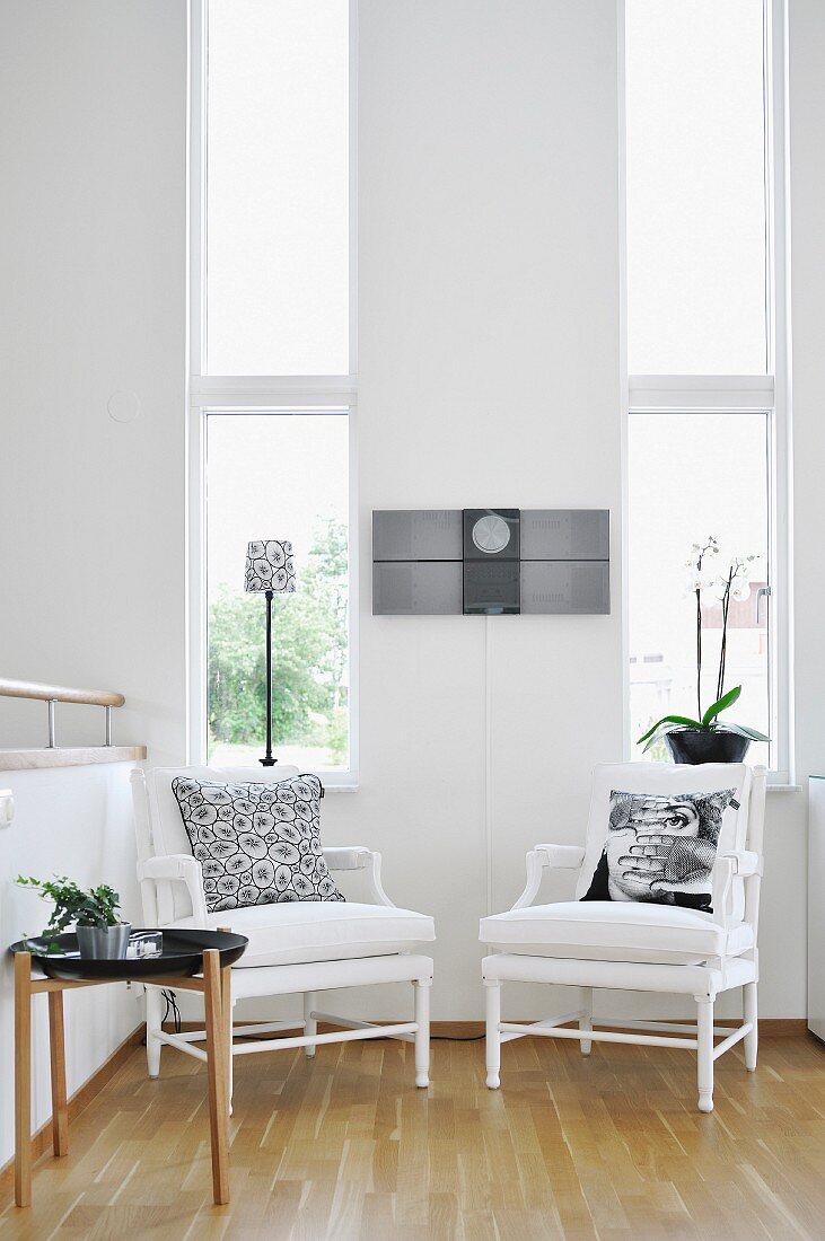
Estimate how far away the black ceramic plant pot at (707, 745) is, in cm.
409.8
